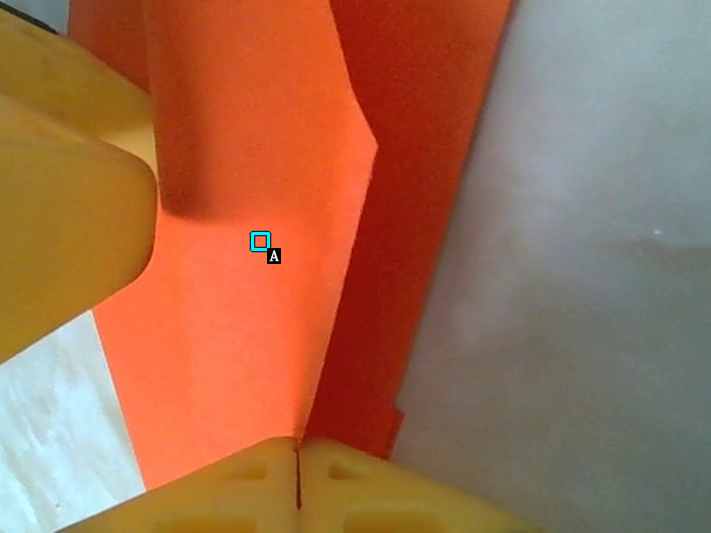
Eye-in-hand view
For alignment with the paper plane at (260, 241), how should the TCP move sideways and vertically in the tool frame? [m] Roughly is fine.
Correction is 0.01 metres left and 0.03 metres up.
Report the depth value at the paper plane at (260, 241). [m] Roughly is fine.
0.10 metres.
